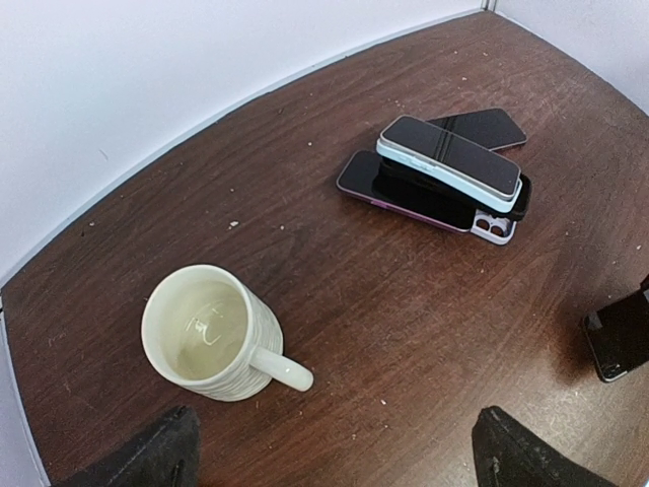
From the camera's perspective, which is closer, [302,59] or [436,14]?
[302,59]

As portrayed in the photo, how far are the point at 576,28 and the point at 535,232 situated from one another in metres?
0.582

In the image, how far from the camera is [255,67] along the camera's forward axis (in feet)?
1.461

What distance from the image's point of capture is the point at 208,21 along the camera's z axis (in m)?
0.351

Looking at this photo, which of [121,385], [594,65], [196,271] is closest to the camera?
[196,271]

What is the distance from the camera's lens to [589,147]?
1.305 feet

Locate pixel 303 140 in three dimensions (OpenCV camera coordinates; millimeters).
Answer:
(-37, -142, 412)

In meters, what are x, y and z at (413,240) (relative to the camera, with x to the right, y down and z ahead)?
(0.081, -0.013, 0.341)

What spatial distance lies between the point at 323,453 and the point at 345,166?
285 mm

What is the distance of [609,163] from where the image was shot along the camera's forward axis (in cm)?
38.3

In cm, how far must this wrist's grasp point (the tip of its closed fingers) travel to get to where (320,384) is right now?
19.9

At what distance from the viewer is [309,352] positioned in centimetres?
29.6

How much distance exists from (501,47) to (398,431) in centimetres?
66.3

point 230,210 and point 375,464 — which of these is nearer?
point 375,464

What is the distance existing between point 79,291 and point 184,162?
213mm

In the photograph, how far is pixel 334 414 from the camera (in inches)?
10.64

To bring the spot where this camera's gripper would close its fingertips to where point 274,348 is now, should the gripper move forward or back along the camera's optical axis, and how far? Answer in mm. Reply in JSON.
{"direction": "forward", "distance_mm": 170}

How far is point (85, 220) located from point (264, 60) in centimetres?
34.3

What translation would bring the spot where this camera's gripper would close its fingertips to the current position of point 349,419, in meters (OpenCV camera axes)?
(0.013, 0.088, 0.175)

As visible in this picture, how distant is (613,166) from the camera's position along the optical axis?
38.0cm

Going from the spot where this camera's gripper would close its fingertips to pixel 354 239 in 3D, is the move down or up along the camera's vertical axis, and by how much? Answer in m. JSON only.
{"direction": "up", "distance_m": 0.067}

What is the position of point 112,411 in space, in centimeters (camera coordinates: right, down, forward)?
(-22.5, 16.0, 27.1)

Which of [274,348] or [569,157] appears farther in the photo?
[569,157]

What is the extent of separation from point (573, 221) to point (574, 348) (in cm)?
15.7

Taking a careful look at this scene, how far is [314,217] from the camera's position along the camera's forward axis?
359mm

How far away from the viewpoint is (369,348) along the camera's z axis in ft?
0.968

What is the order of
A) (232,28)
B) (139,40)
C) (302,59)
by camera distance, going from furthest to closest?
(302,59) > (232,28) > (139,40)
